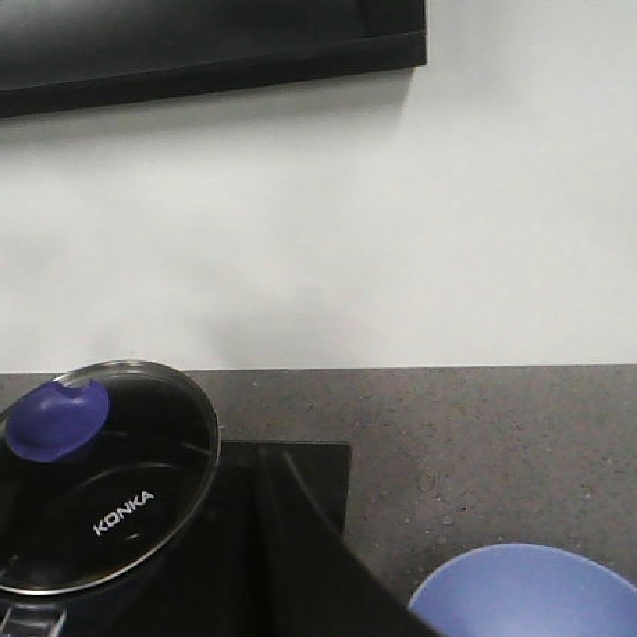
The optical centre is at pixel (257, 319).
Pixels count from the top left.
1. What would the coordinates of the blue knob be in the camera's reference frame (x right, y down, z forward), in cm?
[-11.8, 5.8, 40.0]
